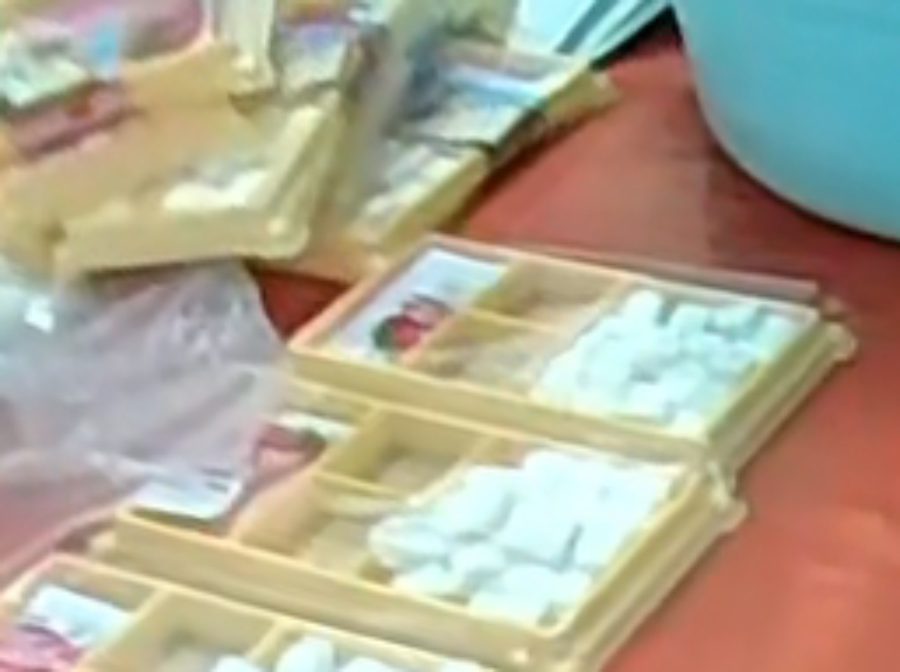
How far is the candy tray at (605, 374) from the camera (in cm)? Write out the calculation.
Opposite edges: (350, 288), (811, 392)
Actual span ≈ 12.2 cm
Span in the image = √((811 - 350)² + (392 - 288)²) = 473 px
Focal length ≈ 2210 px
Depth = focal length × actual span / span in the image = 2210 × 12.2 / 473 = 57.0 cm
